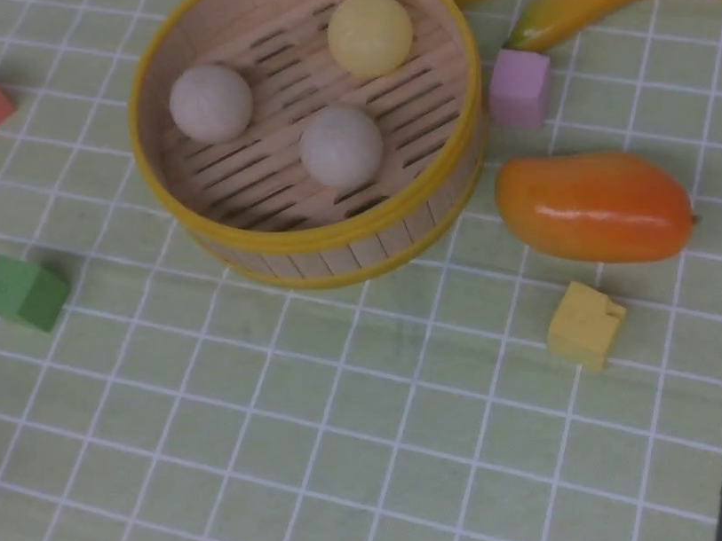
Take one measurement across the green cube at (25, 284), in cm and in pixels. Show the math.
True span ≈ 3.9 cm
Edge pixels: (9, 320), (36, 264)
Apparent span = sqrt((36 - 9)^2 + (320 - 264)^2) = 62 px
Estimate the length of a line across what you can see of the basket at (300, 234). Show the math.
True span ≈ 22.1 cm
Edge pixels: (130, 135), (485, 135)
Apparent span = 485 - 130 = 355 px
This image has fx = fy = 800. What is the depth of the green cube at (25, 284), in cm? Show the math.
Depth = focal length * true span / apparent span = 800 * 3.9 / 62 = 50.3 cm
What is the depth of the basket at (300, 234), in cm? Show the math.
Depth = focal length * true span / apparent span = 800 * 22.1 / 355 = 49.8 cm
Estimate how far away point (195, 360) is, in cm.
51.6
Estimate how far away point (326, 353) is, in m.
0.507
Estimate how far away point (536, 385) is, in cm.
48.2
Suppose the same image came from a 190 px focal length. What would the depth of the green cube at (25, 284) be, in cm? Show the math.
Depth = focal length * true span / apparent span = 190 * 3.9 / 62 = 12.0 cm
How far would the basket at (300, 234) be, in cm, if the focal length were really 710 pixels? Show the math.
Depth = focal length * true span / apparent span = 710 * 22.1 / 355 = 44.2 cm
